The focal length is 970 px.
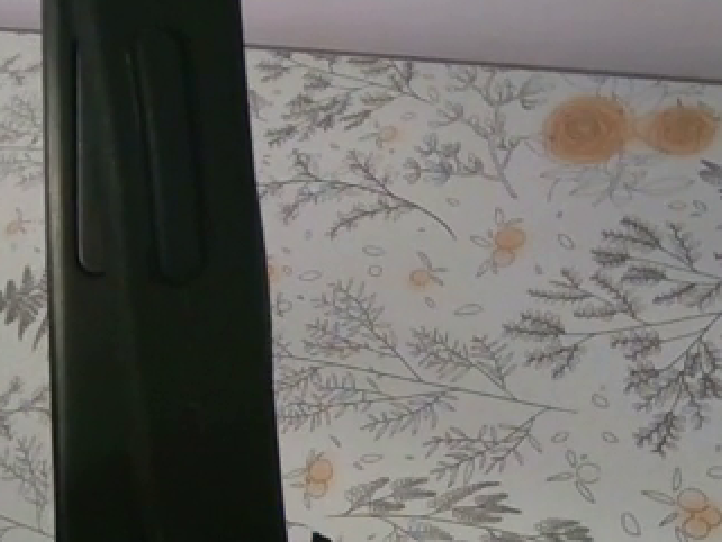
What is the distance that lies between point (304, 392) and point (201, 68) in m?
0.36

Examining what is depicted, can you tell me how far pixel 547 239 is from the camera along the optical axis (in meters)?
0.43

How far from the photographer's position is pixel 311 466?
402mm

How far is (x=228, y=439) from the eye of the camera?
0.240ft

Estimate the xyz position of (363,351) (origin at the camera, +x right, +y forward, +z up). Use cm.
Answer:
(0.0, 42.4, -3.6)

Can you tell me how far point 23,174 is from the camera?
1.838 feet

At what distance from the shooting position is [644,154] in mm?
435

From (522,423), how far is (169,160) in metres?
0.33

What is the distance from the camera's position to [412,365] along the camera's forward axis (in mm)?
414

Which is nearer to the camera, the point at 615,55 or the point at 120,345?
the point at 120,345

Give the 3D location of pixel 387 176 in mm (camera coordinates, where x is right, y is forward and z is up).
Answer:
(12, 474, 46)

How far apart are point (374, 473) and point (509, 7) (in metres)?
0.23

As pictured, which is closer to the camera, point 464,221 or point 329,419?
point 329,419

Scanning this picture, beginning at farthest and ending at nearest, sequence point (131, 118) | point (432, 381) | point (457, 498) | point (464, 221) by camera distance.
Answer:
1. point (464, 221)
2. point (432, 381)
3. point (457, 498)
4. point (131, 118)

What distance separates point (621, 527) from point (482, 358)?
0.09 m

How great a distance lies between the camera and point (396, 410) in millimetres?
404

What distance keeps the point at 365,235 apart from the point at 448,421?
0.11 metres

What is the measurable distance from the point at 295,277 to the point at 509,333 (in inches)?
4.22

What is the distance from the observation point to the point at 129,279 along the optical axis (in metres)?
0.07

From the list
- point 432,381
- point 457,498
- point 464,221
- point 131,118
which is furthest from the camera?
point 464,221

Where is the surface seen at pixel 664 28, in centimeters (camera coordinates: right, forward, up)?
(13.1, 43.6, 10.6)

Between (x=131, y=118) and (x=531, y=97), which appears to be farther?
(x=531, y=97)

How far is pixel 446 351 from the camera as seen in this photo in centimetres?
41.2
